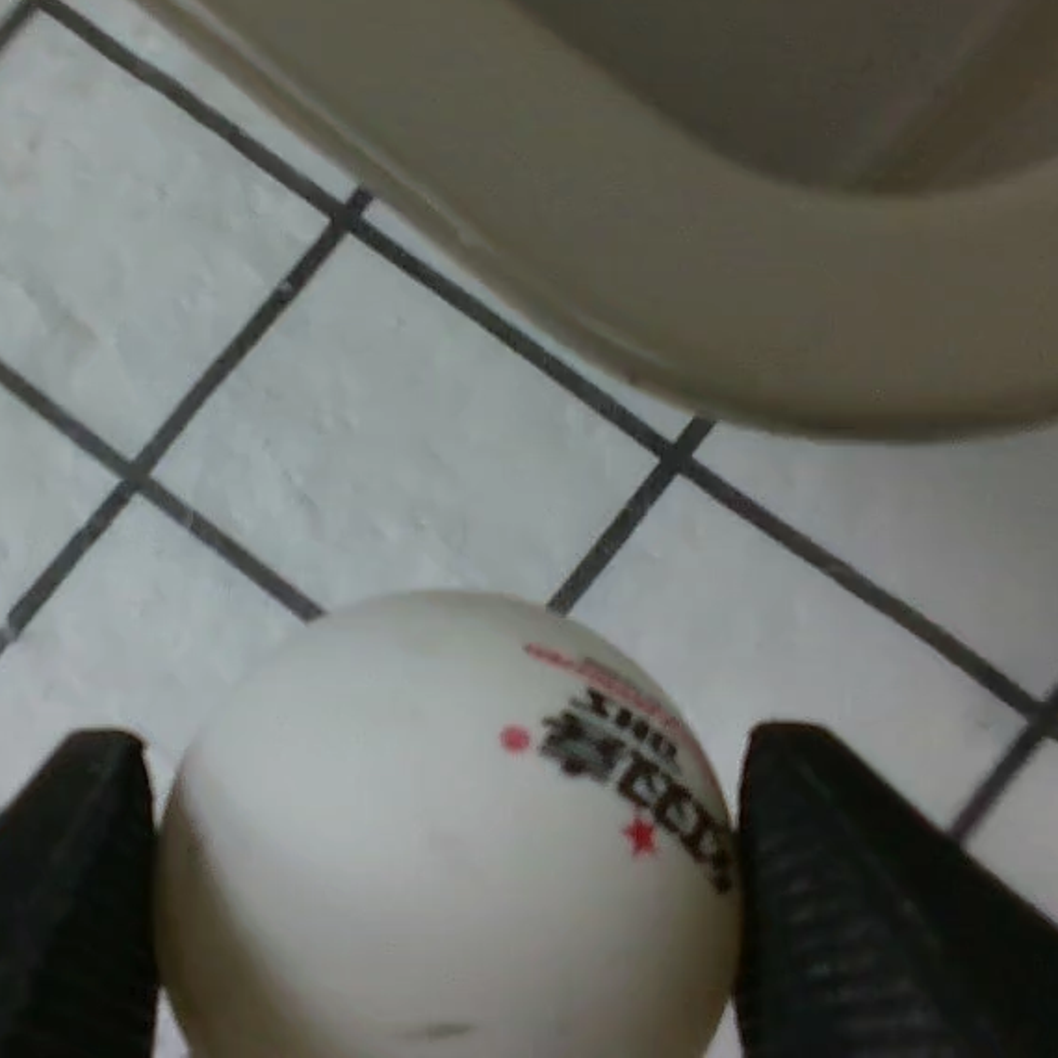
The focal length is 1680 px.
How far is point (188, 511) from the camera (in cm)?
15.9
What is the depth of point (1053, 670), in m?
0.149
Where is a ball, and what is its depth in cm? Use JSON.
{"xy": [446, 888], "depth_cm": 9.5}
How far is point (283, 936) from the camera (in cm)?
9.7
